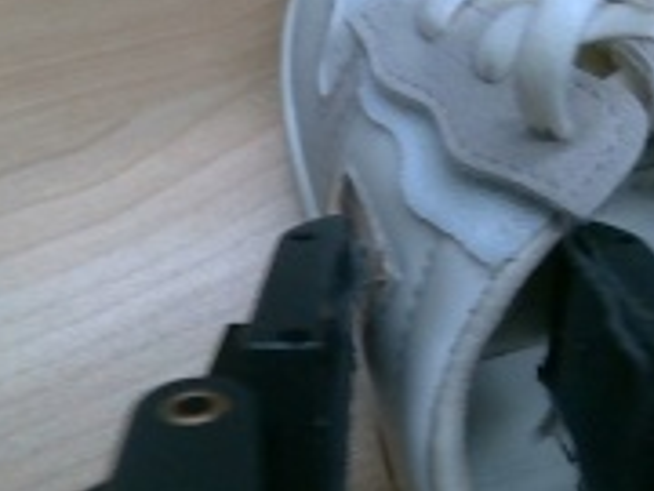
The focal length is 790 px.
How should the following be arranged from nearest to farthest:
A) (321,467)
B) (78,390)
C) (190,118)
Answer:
(321,467) < (78,390) < (190,118)

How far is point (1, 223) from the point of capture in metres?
0.17

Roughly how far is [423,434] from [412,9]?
64 mm

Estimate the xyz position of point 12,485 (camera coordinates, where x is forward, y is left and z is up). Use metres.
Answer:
(0.147, 0.057, -0.043)

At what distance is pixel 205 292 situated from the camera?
159 mm

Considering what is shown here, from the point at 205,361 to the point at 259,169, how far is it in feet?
0.14

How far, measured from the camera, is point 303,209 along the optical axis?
0.16 meters

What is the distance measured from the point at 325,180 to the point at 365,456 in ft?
0.16

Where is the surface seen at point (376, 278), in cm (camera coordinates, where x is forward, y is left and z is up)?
(9.8, -0.6, -0.4)

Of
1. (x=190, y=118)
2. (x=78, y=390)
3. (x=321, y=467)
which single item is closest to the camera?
(x=321, y=467)

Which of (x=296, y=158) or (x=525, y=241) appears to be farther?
(x=296, y=158)

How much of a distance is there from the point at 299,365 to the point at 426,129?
39 mm

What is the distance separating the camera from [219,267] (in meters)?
0.16

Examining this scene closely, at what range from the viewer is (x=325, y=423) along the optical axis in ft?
0.24

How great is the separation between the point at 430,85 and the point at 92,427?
9.2 cm

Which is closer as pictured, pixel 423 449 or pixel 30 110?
pixel 423 449

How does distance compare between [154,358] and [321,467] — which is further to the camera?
[154,358]

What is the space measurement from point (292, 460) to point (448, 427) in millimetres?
20

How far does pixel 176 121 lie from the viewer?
175mm

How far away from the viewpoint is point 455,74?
10.2 centimetres

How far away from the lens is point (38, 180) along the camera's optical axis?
0.17m

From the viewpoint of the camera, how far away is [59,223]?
16.7 centimetres

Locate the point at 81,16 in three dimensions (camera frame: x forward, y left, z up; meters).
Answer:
(0.189, 0.057, 0.054)
